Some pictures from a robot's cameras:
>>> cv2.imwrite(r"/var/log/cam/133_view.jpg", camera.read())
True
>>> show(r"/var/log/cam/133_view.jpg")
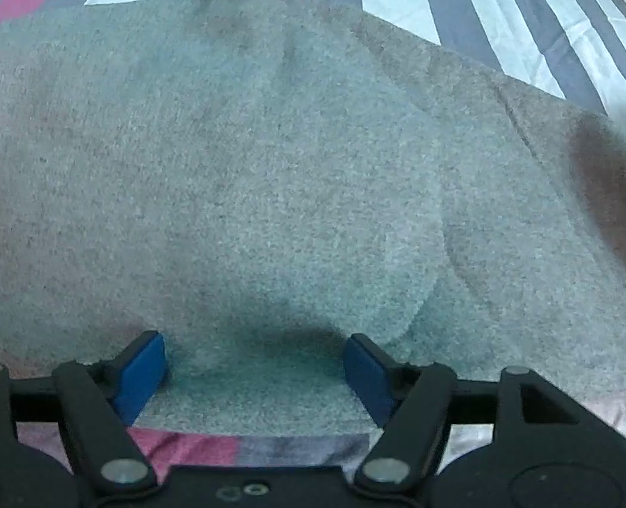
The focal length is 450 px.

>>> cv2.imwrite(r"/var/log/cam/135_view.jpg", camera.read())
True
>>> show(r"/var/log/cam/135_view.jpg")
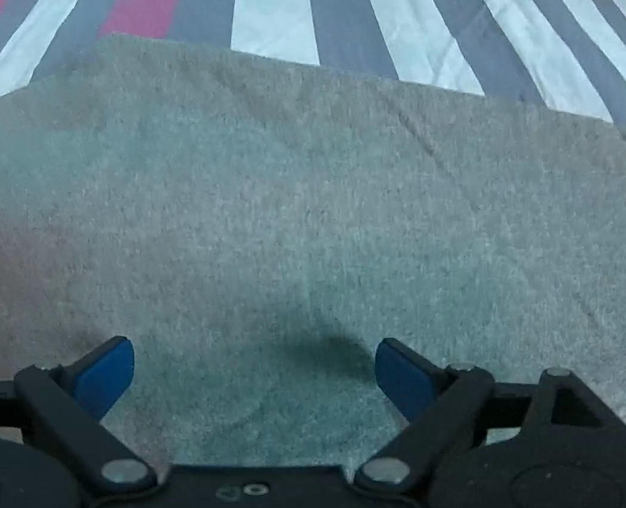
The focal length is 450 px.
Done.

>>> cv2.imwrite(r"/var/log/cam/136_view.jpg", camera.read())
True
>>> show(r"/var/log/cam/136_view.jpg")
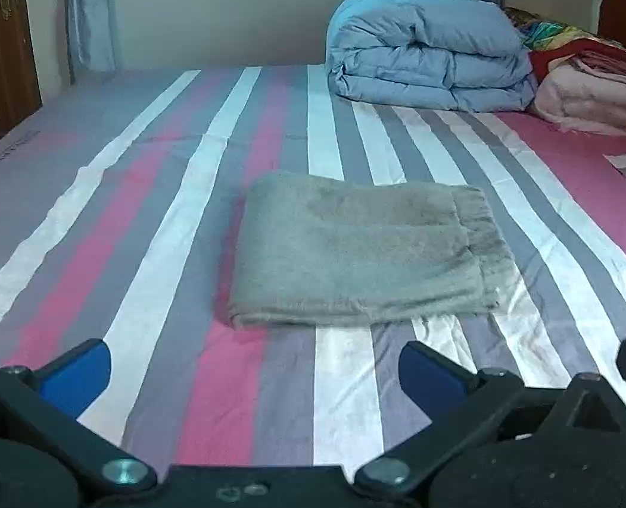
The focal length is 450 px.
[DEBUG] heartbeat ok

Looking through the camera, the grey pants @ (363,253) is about 49 cm away.
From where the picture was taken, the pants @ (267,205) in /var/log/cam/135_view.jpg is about 20 cm away.
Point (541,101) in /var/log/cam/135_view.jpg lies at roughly 26 cm from the camera.
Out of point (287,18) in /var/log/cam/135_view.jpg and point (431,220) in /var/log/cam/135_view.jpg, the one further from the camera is point (287,18) in /var/log/cam/135_view.jpg.
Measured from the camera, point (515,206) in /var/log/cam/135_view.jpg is 21 cm away.
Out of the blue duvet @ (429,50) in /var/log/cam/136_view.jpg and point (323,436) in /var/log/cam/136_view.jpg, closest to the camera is point (323,436) in /var/log/cam/136_view.jpg.
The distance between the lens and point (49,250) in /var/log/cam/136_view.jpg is 52 cm.
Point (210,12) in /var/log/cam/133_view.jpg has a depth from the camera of 24 cm.
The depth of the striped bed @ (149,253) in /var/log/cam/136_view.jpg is 52 cm.
